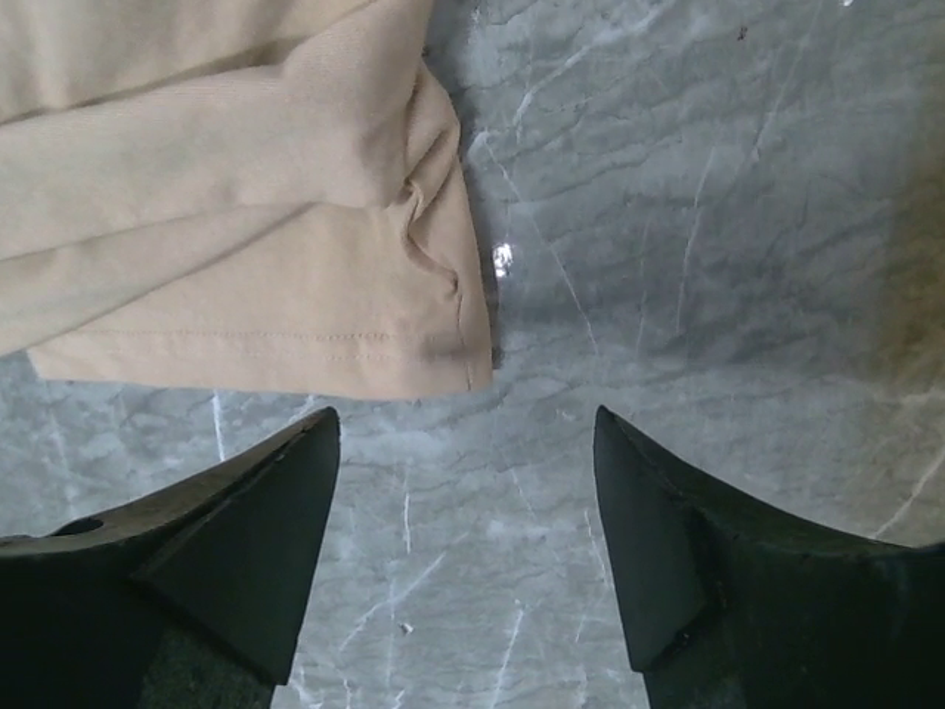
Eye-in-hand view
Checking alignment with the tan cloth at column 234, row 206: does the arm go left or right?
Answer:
left
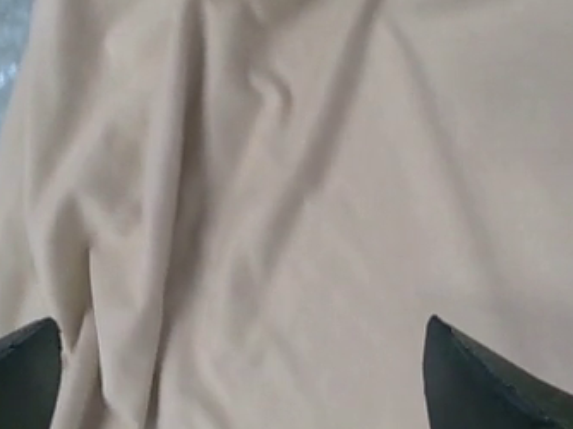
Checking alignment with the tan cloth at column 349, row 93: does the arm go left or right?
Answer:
right
